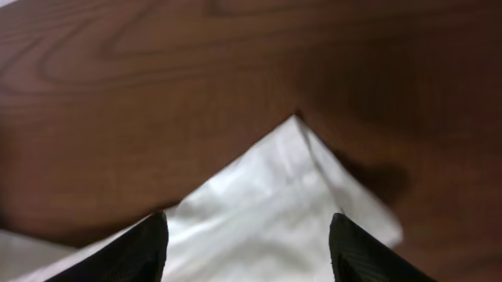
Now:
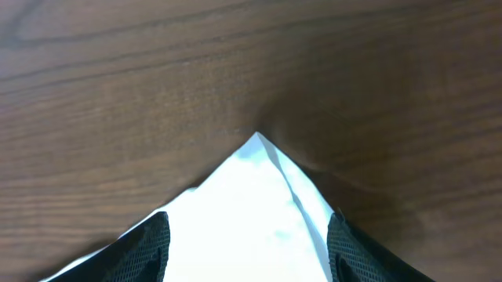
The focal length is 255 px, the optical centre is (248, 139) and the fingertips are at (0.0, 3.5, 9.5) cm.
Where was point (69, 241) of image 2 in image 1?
[143, 203]
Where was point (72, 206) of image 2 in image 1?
[146, 176]
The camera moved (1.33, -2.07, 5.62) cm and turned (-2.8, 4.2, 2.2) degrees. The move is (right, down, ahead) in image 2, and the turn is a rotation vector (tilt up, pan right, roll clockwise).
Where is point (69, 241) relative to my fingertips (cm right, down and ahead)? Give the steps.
Match in image 1: (143, 203)
Lens distortion: small
Corrected for the turn = (143, 203) rotated by (2.8, -4.2, -2.2) degrees = (124, 196)
Parallax in x = 124 − 69 = 55 px
Pixels from centre = 124 − 248 = -124 px
Depth = (focal length × move right − pixels from centre × move ahead) ÷ parallax = (255 × 1.33 − (-124) × 5.62) ÷ 55 = (339.15 − (-696.88)) ÷ 55 = 1036.03 ÷ 55 = 18.8 cm
Right of the camera ≈ -13.4 cm
Down from the camera ≈ 7.6 cm
From the fingertips = (right, down, depth) − fingertips = (-13.4, 7.6, 18.8) − (0.0, 3.5, 9.5) = (-13.4, 4.1, 9.3) cm
Would the fingertips close on that exact spot? no
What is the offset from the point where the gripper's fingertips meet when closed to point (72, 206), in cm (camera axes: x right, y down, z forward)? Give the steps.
Match in image 1: (146, 176)
Lens distortion: small
Corrected for the turn = (146, 176) rotated by (2.8, -4.2, -2.2) degrees = (126, 169)
Parallax in x = 126 − 72 = 54 px
Pixels from centre = 126 − 248 = -122 px
Depth = (focal length × move right − pixels from centre × move ahead) ÷ parallax = (255 × 1.33 − (-122) × 5.62) ÷ 54 = (339.15 − (-685.64)) ÷ 54 = 1024.79 ÷ 54 = 19.0 cm
Right of the camera ≈ -13.3 cm
Down from the camera ≈ 5.0 cm
From the fingertips = (right, down, depth) − fingertips = (-13.3, 5.0, 19.0) − (0.0, 3.5, 9.5) = (-13.3, 1.5, 9.5) cm
Would the fingertips close on that exact spot? no
